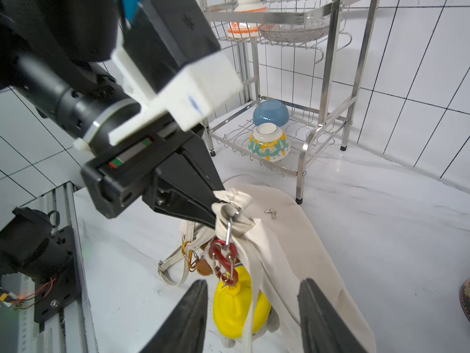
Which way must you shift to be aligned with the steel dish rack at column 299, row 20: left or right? Right.
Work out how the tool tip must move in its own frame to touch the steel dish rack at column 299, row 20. Right by 5.6 cm, up by 14.1 cm, forward by 24.2 cm.
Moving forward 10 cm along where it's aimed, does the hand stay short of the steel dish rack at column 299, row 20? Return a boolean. True
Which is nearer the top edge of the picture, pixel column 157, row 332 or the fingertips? The fingertips.
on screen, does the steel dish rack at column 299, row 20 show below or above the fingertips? Above.
